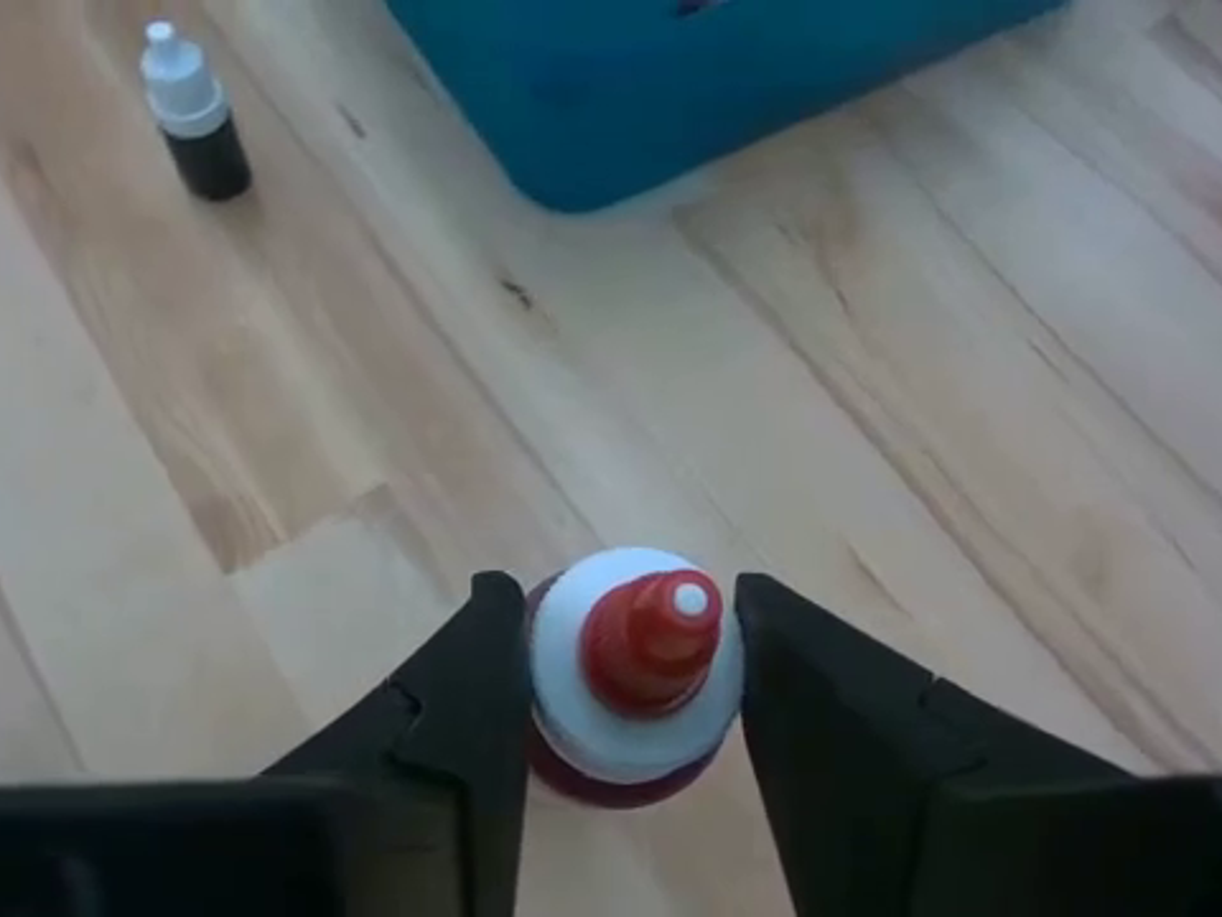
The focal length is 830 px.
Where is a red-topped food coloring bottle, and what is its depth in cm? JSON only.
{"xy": [625, 668], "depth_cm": 8.9}
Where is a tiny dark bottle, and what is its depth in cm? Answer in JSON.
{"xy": [194, 126], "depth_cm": 21.1}
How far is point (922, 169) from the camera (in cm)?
26.1
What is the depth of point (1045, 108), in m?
0.276
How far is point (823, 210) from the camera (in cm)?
25.1
